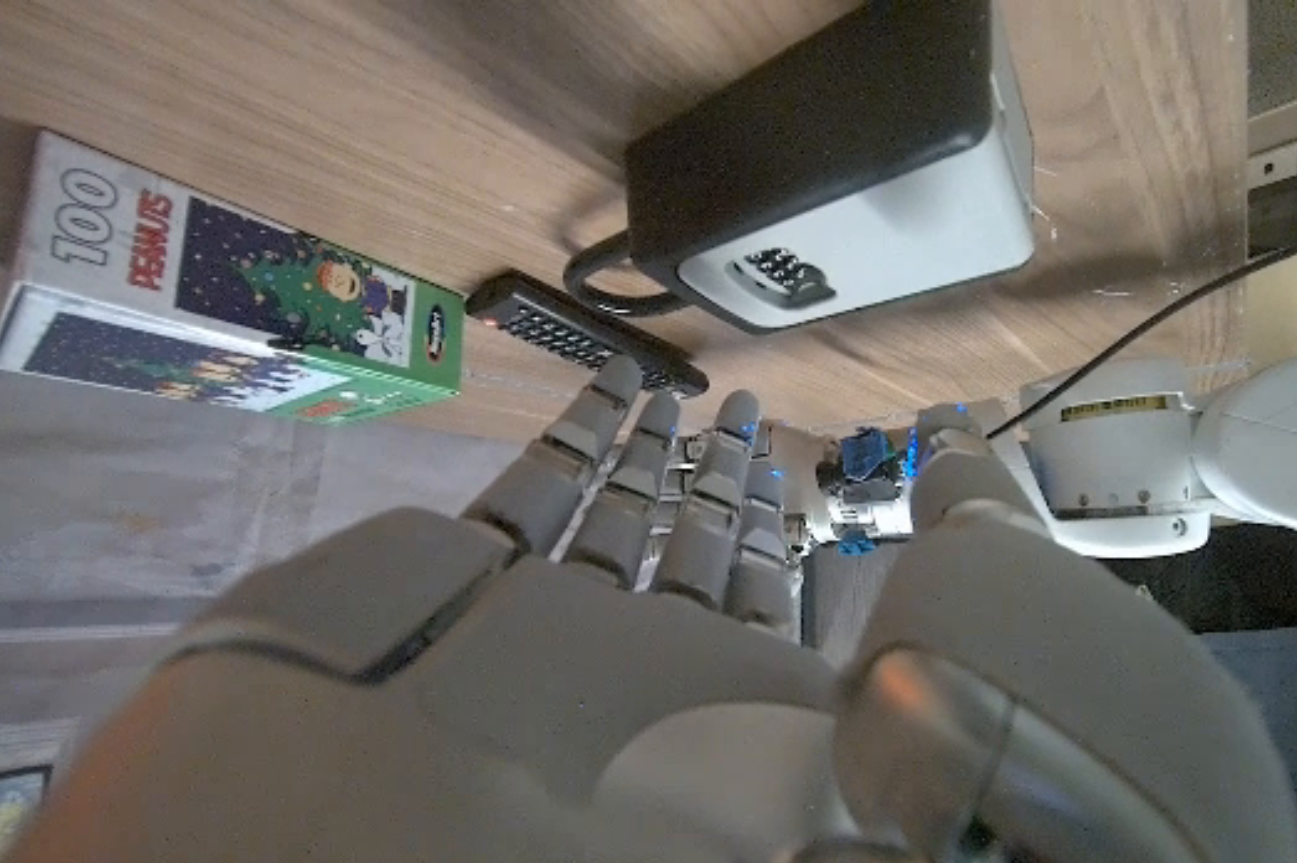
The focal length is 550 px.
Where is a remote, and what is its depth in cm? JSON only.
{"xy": [574, 333], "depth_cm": 32.1}
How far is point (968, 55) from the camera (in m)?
0.13
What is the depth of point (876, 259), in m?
0.19
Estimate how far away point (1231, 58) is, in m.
0.16
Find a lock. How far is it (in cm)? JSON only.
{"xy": [834, 174], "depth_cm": 15.6}
